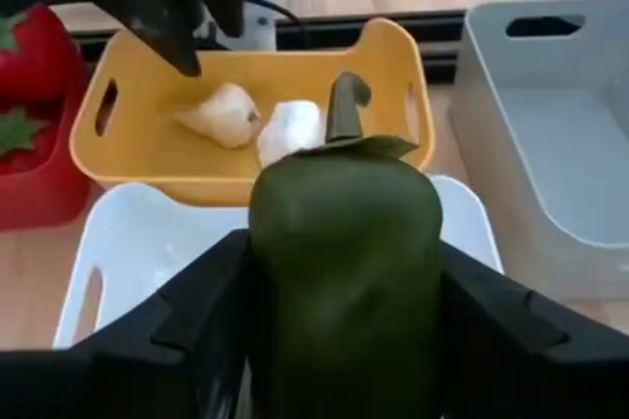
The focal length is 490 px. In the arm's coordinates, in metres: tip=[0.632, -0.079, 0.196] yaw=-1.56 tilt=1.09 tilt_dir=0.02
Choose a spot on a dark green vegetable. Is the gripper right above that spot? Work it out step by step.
Dark green vegetable: pixel (343, 203)
Spot straight below the gripper: (329, 253)
Gap right in the image ≈ 0.001 m
Gap up in the image ≈ -0.007 m, after correcting for the viewing angle (in raw pixels, the point is above the landing spot)
Image right, in the arm's axes = (cos(yaw), sin(yaw)) = (cos(-1.56), sin(-1.56)) = (0.011, -1.000)
Image up, in the arm's axes = (-sin(yaw), cos(yaw)) = (1.000, 0.011)
Move = gap right × image right + gap up × image up = 0.001 × (0.011, -1.000) + (-0.007) × (1.000, 0.011) = (-0.007, -0.001) m
New position = tip + move = (0.632, -0.079) + (-0.007, -0.001) = (0.625, -0.080) m
Distance to move = √((-0.007)² + (-0.001)²) = 0.007 m
Lined up (within 0.02 m)? 0.007 < 0.02, so yes
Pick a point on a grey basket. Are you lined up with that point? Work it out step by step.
Grey basket: pixel (611, 184)
Spot straight below the gripper: (329, 253)
Gap right in the image ≈ 0.220 m
Gap up in the image ≈ 0.161 m
Image right, in the arm's axes = (cos(yaw), sin(yaw)) = (cos(-1.56), sin(-1.56)) = (0.011, -1.000)
Image up, in the arm's axes = (-sin(yaw), cos(yaw)) = (1.000, 0.011)
Move = gap right × image right + gap up × image up = 0.220 × (0.011, -1.000) + 0.161 × (1.000, 0.011) = (0.163, -0.218) m
New position = tip + move = (0.632, -0.079) + (0.163, -0.218) = (0.795, -0.297) m
Distance to move = √(0.163² + (-0.218)²) = 0.272 m
Lined up (within 0.02 m)? 0.272 ≥ 0.02, so no
